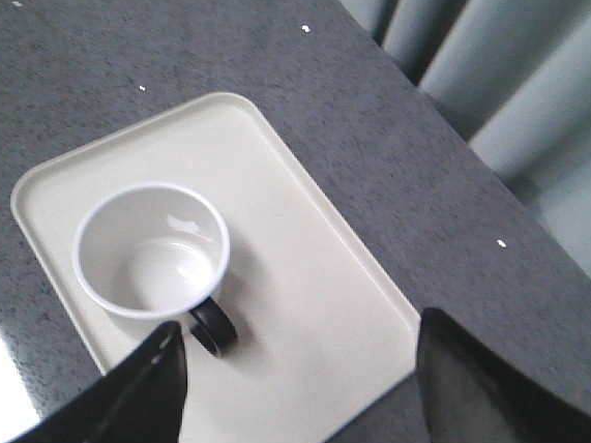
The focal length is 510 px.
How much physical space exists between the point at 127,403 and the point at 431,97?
505 mm

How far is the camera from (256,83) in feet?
1.645

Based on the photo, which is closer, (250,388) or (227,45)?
(250,388)

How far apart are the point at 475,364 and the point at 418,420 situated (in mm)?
327

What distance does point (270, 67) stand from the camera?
0.513 meters

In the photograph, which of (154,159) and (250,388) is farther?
(154,159)

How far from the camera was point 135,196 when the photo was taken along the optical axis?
0.354 meters

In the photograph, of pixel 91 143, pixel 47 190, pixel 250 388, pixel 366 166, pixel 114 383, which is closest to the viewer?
pixel 114 383

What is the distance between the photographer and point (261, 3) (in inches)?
21.64

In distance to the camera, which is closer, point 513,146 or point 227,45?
point 513,146

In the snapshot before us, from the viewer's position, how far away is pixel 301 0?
561 millimetres

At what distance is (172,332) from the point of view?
10.5 cm

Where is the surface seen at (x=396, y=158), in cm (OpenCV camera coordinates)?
(9.7, -6.0, 48.7)

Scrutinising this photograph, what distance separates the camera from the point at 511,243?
0.464 meters

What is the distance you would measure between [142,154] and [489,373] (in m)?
0.406

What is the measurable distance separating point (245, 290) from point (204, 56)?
24.6cm

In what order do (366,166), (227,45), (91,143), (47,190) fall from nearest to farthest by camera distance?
1. (47,190)
2. (91,143)
3. (366,166)
4. (227,45)

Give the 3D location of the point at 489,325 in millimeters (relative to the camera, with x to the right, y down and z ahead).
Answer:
(160, 86, 426)

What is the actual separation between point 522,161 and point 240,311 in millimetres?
297

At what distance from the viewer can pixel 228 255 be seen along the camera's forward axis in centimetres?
33.0

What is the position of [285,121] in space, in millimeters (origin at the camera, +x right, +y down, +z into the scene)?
(-10, -96, 486)

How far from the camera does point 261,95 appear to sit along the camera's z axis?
19.51 inches
